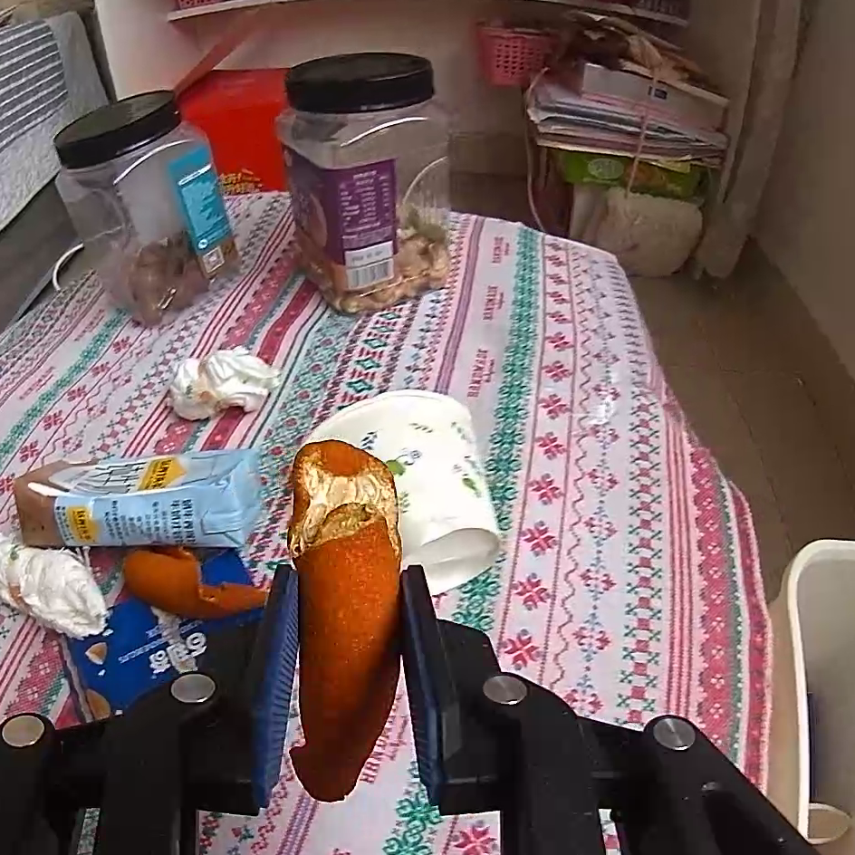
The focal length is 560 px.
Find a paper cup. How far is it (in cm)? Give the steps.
Location: (420, 433)
Opposite edges: (366, 400), (494, 560)
Size in the image = sqrt((494 - 366)**2 + (560 - 400)**2) = 205 px
Actual size ~ 9.3 cm
Distance from the camera = focal length * actual size / size in the image = 560 * 9.3 / 205 = 25.4 cm
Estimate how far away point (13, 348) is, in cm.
42.8
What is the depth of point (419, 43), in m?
0.936
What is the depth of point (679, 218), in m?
0.737
